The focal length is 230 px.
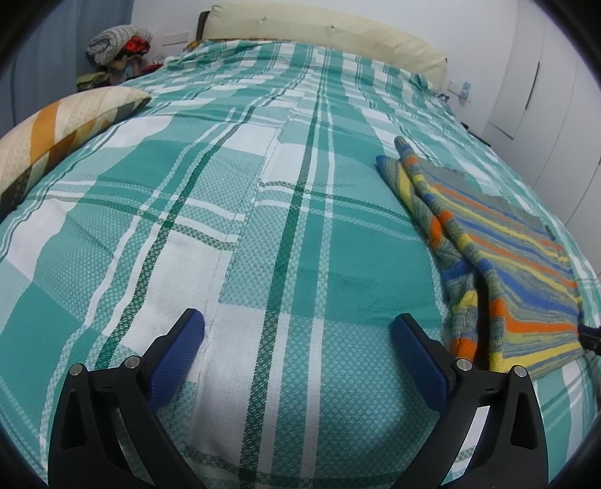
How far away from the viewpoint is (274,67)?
86.7 cm

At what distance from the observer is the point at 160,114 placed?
0.248 meters

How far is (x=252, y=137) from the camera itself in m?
0.210

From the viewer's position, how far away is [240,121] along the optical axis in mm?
239

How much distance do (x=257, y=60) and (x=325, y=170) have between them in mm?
1138

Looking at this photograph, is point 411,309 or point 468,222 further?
point 468,222

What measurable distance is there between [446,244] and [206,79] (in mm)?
825

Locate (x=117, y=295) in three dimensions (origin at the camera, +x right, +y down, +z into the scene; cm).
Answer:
(-8.5, 2.2, 8.3)

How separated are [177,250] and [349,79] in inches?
47.69

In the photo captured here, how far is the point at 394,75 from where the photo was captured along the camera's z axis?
3.113 feet

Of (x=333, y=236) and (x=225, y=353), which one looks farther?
(x=333, y=236)

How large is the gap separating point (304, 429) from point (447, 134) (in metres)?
0.875

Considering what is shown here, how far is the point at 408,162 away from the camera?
199mm

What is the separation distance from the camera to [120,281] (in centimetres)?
8.8

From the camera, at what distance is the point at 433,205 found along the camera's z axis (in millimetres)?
152

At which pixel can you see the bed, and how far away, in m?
[263, 225], 0.129 m

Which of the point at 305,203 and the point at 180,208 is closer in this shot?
the point at 180,208

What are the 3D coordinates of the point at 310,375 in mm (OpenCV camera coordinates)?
(5, 48, 79)

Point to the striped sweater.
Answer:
[499,263]
